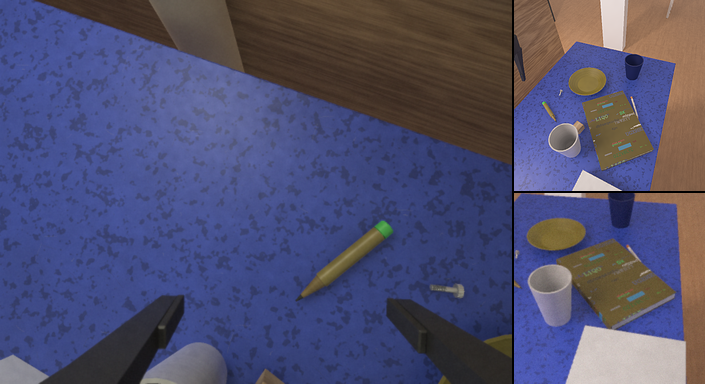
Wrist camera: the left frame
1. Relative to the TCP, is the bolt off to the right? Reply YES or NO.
YES
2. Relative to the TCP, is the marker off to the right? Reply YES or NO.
YES
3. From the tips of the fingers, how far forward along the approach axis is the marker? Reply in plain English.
17.3 cm along the approach axis.
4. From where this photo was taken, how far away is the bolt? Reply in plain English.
Depth: 28.4 cm.
